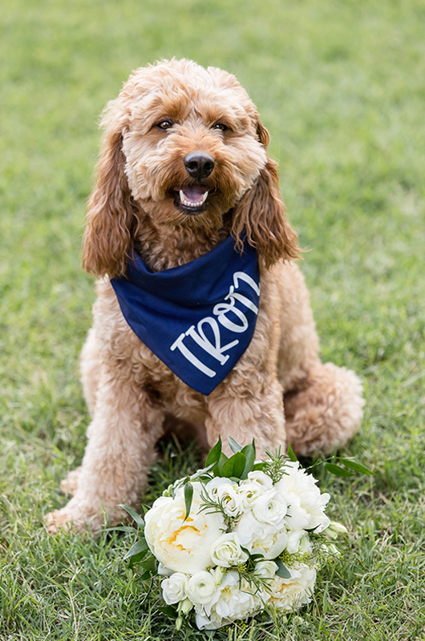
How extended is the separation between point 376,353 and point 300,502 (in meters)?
2.02

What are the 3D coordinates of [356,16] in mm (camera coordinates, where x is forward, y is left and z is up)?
(9594, -2148, 4542)

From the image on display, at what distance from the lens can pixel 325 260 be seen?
511 centimetres

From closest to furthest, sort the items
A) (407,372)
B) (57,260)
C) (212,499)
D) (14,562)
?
(212,499)
(14,562)
(407,372)
(57,260)

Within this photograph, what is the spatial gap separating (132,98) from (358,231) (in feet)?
10.5

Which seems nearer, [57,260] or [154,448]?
[154,448]

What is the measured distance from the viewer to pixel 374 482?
10.9ft

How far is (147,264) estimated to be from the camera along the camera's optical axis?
2895 millimetres

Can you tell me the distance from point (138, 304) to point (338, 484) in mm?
1435

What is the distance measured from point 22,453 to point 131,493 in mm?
747

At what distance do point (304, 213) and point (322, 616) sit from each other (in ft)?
12.1

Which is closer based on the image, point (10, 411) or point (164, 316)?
point (164, 316)

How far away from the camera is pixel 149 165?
2.56 meters

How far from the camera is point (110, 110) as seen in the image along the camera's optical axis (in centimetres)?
293

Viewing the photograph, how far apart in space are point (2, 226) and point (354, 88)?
4.56m

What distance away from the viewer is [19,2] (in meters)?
9.81

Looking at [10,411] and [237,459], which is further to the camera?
[10,411]

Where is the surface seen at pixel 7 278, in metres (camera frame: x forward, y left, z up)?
(4.95, 1.58, 0.32)

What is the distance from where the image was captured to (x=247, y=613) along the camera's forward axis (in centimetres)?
238

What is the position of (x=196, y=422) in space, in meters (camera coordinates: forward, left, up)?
(3.30, 0.08, -0.53)

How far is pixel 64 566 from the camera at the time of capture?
2.75 m

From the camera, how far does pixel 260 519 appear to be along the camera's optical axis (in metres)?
2.27

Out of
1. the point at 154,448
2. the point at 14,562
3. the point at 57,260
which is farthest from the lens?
the point at 57,260
